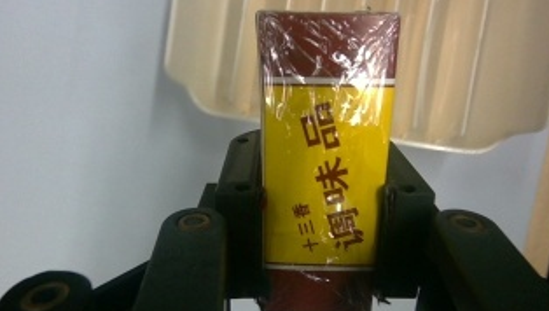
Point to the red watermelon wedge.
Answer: I can't tell, because I don't see any red watermelon wedge.
Point to the tray.
Answer: (460, 46)
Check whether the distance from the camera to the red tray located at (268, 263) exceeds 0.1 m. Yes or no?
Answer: I can't spot any red tray.
